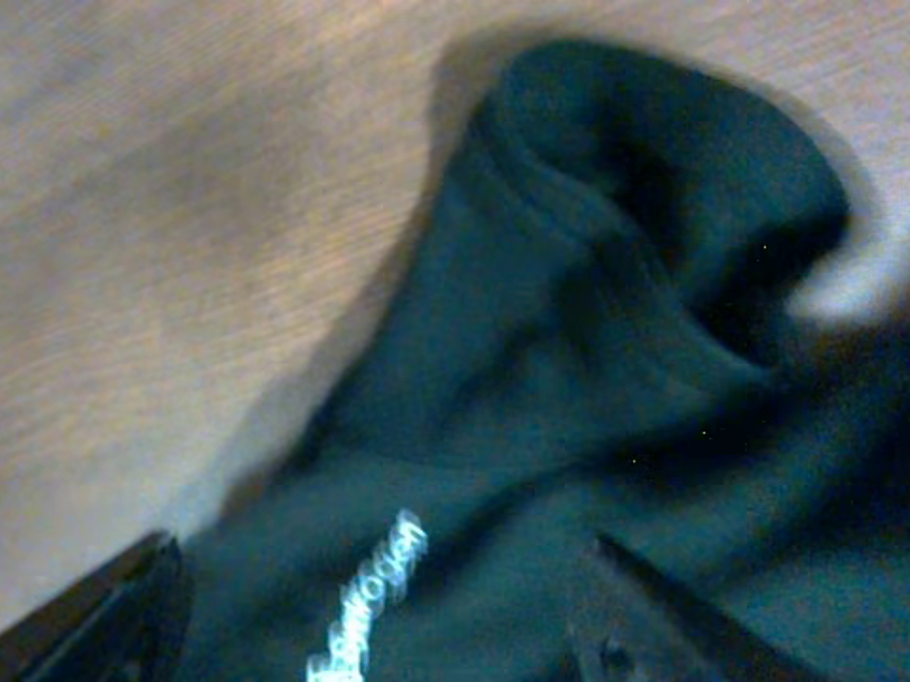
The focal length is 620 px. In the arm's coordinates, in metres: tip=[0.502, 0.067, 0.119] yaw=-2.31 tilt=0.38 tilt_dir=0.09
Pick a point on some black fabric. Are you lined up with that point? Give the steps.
Black fabric: pixel (569, 400)
Going straight down, the gripper lands at: (475, 391)
Error right in the picture ≈ 0.029 m
Error up in the picture ≈ -0.001 m
Picture right, in the arm's axes = (cos(yaw), sin(yaw)) = (cos(-2.31), sin(-2.31)) = (-0.674, -0.739)
Picture up, in the arm's axes = (-sin(yaw), cos(yaw)) = (0.739, -0.674)
Move = error right × picture right + error up × picture up = 0.029 × (-0.674, -0.739) + (-0.001) × (0.739, -0.674) = (-0.020, -0.021) m
Goal = tip + move = (0.502, 0.067) + (-0.020, -0.021) = (0.482, 0.046) m
Distance to move = √((-0.020)² + (-0.021)²) = 0.029 m
Lined up (within 0.02 m)? 0.029 ≥ 0.02, so no
